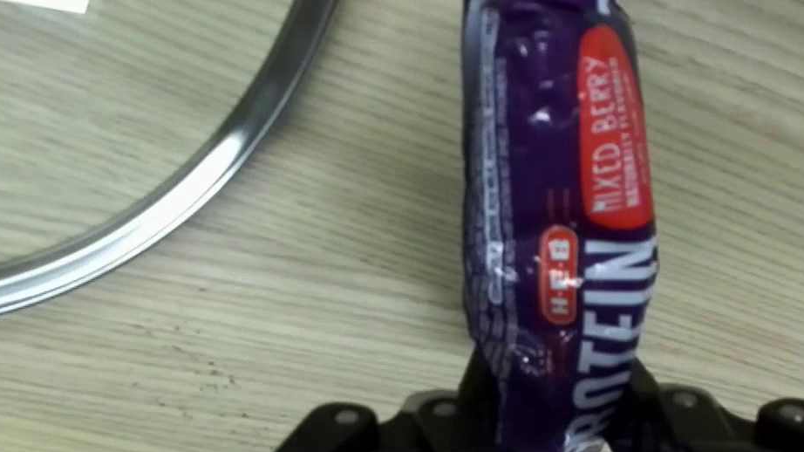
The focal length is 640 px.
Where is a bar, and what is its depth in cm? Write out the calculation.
Position in the image: (545, 174)
Edge pixels: (464, 253), (657, 252)
Size in the image = √((657 − 464)² + (253 − 252)²) = 193 px
Real size ≈ 3.7 cm
Depth = focal length × real size / size in the image = 640 × 3.7 / 193 = 12.3 cm
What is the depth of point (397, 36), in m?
0.17
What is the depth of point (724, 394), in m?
0.23
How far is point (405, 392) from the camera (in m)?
0.22
